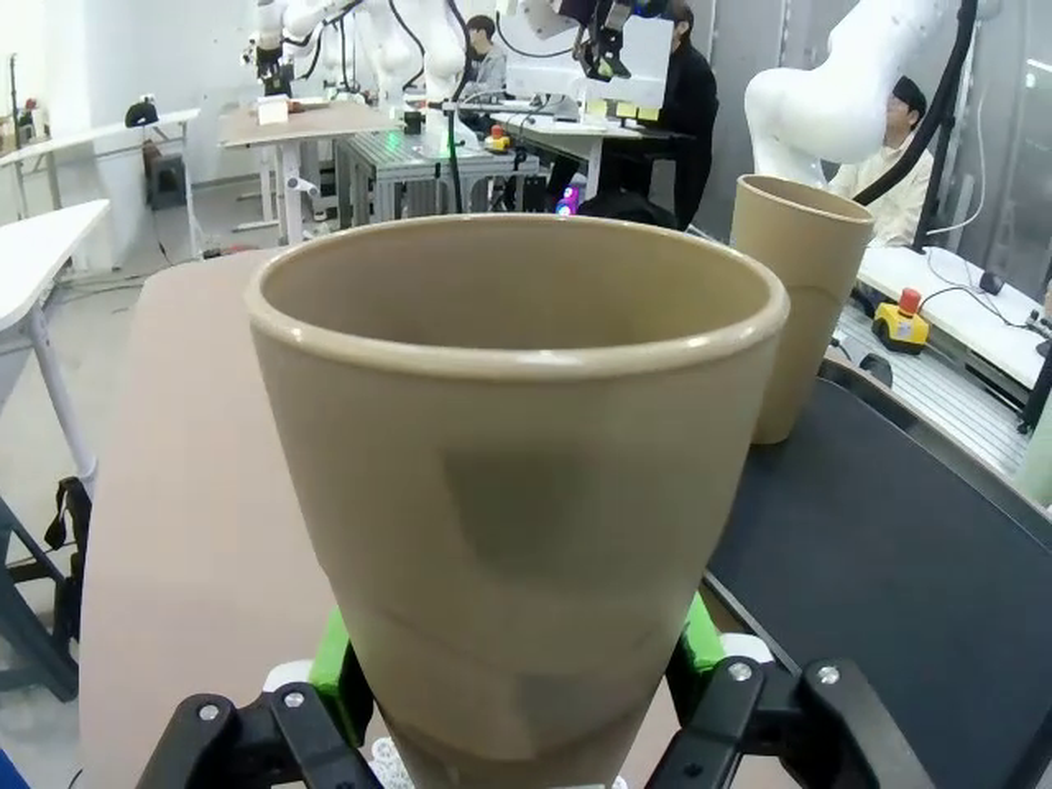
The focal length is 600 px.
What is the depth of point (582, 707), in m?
0.08
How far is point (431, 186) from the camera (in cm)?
199.6
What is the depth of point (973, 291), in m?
0.99
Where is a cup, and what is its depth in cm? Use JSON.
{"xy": [516, 398], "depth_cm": 5.2}
